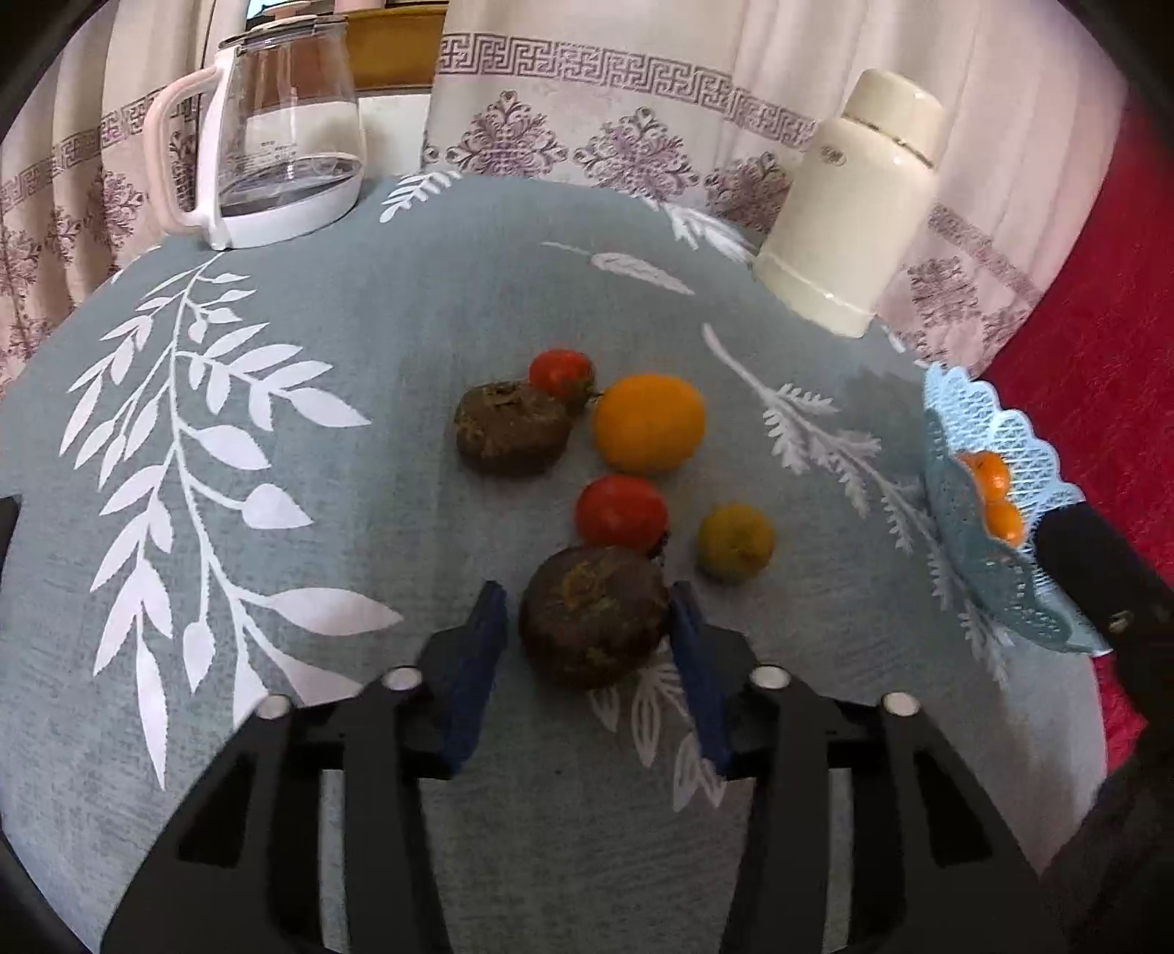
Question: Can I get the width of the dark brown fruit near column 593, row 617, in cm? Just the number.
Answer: 3.8

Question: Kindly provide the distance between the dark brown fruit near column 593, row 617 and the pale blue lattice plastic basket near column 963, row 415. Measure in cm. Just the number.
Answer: 31.5

